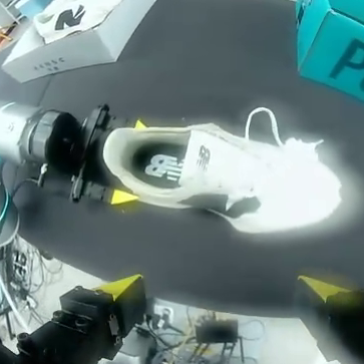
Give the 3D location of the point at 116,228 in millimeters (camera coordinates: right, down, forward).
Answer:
(-103, 67, 307)

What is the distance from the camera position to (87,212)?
32.1 cm

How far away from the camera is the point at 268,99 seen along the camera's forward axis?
0.301 meters

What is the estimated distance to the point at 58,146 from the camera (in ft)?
0.758

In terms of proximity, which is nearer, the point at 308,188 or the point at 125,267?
the point at 308,188

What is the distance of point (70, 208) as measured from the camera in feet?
1.082

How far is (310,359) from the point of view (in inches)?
30.06

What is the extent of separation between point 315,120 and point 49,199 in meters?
0.483

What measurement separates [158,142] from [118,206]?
0.404 feet

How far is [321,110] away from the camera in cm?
28.2

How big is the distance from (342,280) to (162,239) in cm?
28.4

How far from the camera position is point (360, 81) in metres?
0.233

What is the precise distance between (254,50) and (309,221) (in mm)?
316

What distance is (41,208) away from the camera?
345mm

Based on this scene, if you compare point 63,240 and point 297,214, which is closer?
point 297,214

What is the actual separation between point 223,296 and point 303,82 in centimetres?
37.3

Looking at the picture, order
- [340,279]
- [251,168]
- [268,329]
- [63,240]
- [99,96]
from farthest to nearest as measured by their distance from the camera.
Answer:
1. [268,329]
2. [99,96]
3. [63,240]
4. [340,279]
5. [251,168]

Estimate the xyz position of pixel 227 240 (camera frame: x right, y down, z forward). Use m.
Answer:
(0.060, 0.079, 0.274)

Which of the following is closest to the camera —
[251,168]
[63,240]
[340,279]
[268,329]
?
[251,168]

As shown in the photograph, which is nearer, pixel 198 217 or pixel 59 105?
pixel 198 217

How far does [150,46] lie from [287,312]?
53.3cm

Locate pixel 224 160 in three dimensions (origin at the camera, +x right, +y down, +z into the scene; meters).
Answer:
(0.038, -0.021, 0.192)

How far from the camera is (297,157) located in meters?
0.203
